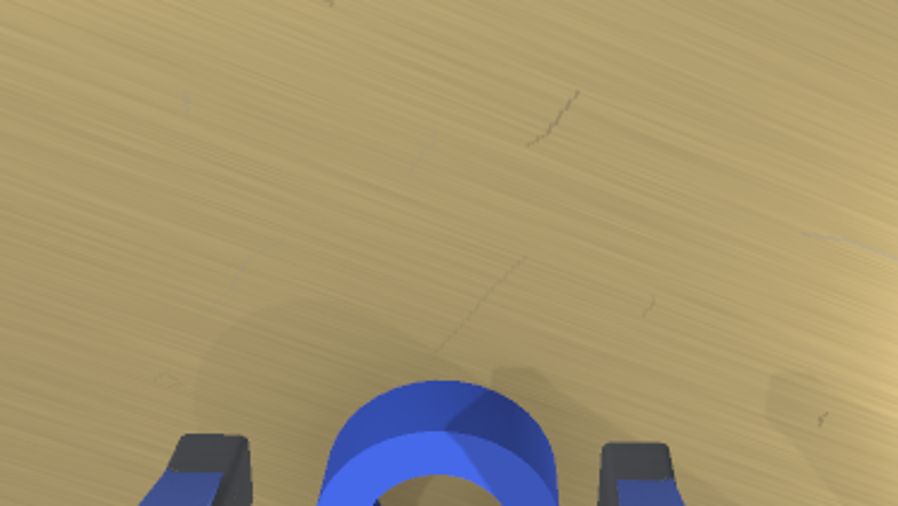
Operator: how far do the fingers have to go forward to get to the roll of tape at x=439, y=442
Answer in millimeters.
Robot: 58 millimeters
